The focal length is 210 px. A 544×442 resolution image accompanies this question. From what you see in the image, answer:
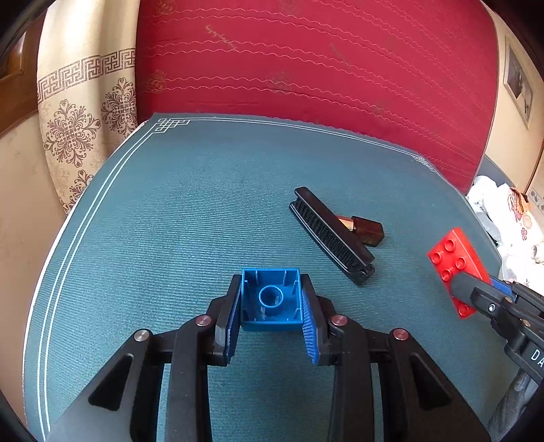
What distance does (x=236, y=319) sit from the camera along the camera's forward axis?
8.8 centimetres

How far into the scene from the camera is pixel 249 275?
0.112 m

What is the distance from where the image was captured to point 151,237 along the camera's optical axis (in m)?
0.160

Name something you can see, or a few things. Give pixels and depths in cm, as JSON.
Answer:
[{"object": "teal mat", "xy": [204, 204], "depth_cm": 19.8}, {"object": "blue brick", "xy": [271, 299], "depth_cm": 10.9}, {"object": "black comb", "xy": [332, 236], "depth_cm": 17.0}]

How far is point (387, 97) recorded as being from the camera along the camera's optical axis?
1.535 ft

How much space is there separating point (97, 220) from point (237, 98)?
428mm

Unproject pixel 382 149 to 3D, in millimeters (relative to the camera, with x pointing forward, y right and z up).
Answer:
(429, 279, 190)

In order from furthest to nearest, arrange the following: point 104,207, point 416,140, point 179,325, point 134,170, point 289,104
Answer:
point 416,140, point 289,104, point 134,170, point 104,207, point 179,325

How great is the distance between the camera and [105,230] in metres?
0.156

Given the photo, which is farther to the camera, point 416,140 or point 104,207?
point 416,140

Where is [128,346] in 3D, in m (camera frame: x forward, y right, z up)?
(0.055, -0.052, -0.044)

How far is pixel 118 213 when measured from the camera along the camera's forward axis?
0.567 ft

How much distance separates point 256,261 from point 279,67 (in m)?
0.485

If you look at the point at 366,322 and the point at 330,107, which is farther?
the point at 330,107

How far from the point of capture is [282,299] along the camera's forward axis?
0.104 metres

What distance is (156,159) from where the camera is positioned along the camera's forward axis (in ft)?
0.803

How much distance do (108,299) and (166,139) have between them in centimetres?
27.0

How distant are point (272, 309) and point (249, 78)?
0.511 meters
